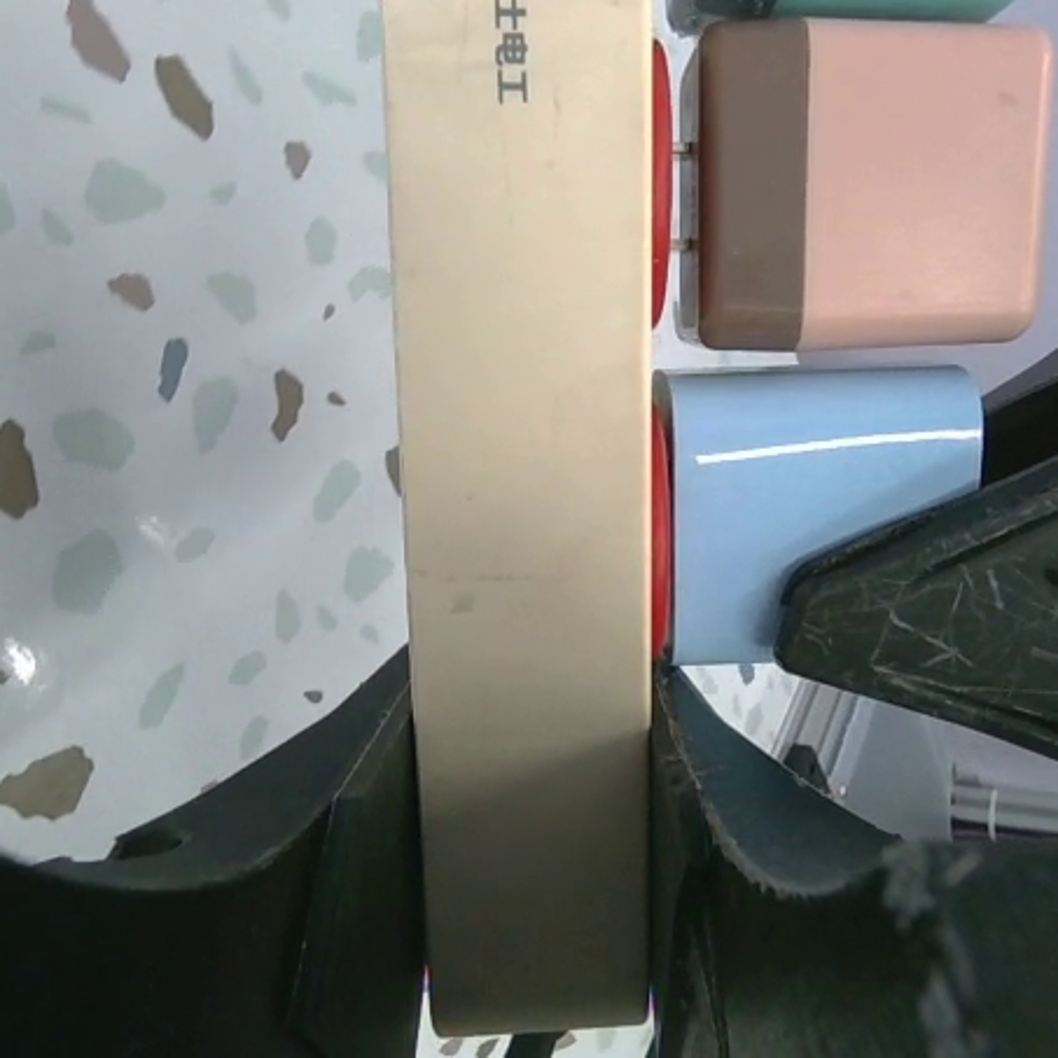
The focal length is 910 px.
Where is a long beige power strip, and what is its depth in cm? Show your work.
Pixel: (519, 36)
Edges: (405, 485), (648, 485)
Size in the image = 648 - 405 = 243 px
True size ≈ 2.7 cm
Distance = focal length × true size / size in the image = 910 × 2.7 / 243 = 10.1 cm
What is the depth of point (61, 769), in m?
0.201
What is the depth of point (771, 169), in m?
0.110
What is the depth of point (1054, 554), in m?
0.115
